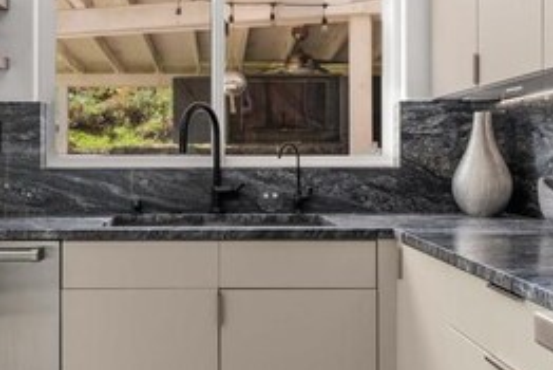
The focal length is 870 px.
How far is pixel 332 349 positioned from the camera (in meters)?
2.71

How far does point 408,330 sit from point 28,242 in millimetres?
1175

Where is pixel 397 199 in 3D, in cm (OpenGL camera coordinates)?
(45, -5, -331)

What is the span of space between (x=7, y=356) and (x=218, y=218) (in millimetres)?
891

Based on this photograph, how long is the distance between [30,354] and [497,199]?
1.62m

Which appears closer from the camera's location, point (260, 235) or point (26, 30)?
point (260, 235)

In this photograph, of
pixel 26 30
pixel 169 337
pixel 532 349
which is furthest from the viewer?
pixel 26 30

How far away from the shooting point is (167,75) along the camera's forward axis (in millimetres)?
3353

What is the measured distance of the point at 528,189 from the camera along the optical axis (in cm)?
310

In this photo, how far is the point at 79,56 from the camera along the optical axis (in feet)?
10.9

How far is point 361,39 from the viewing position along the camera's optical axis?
3454mm

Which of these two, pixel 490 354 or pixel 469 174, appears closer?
pixel 490 354

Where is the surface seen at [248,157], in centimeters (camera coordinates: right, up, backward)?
(-11, 11, -335)

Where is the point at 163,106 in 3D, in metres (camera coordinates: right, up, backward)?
(-0.44, 0.31, -3.35)

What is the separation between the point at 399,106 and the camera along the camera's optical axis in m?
3.31

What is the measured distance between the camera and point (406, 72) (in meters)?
3.30

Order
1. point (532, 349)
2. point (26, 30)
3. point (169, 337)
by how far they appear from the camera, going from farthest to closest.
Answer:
1. point (26, 30)
2. point (169, 337)
3. point (532, 349)

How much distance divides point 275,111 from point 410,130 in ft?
1.71

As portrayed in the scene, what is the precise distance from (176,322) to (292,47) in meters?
1.27

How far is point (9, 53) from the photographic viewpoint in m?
3.18

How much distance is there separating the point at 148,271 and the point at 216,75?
0.98m

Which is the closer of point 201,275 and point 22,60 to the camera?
point 201,275

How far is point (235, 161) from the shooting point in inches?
130
